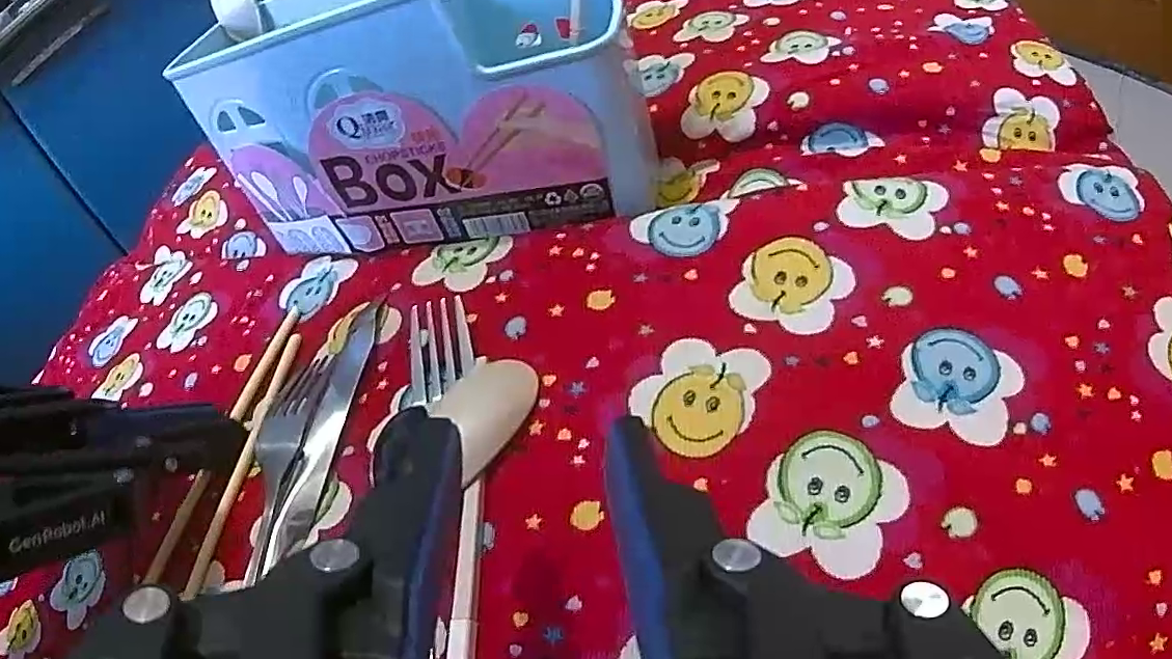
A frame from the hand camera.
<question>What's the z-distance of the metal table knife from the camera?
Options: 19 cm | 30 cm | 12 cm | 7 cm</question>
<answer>19 cm</answer>
